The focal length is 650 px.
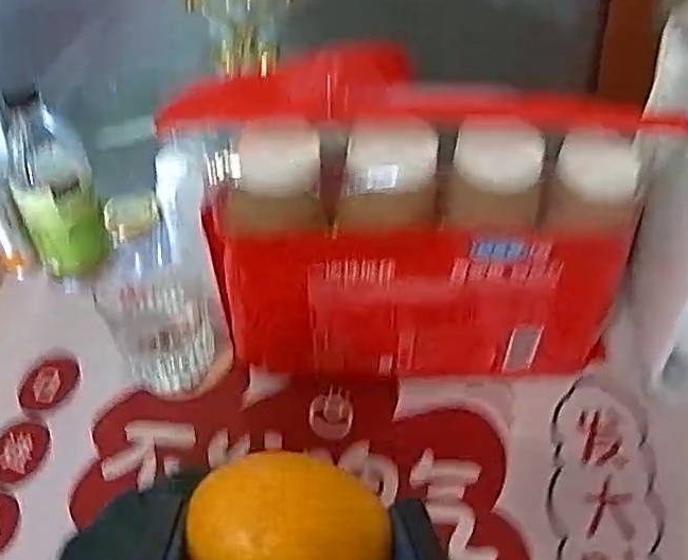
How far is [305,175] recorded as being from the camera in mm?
374

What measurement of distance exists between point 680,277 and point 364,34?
0.308 m

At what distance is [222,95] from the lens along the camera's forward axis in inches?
14.67

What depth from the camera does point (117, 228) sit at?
21.31 inches

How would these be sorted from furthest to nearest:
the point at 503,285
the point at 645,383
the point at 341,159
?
the point at 645,383 → the point at 503,285 → the point at 341,159

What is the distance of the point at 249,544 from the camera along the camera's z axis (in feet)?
0.322

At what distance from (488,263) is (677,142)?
0.501ft

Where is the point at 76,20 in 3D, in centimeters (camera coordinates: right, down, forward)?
(-23.4, -24.0, 51.8)

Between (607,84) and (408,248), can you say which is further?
(607,84)

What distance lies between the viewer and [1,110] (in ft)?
1.891

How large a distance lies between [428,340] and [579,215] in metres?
0.139

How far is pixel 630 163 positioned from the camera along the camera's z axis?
37.5cm

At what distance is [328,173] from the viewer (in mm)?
383

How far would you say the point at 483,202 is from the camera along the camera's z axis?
0.383 m

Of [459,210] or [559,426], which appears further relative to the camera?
[559,426]

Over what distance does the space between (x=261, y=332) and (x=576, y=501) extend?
254 mm

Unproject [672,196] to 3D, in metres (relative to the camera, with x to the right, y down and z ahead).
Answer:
(0.229, -0.062, 0.409)
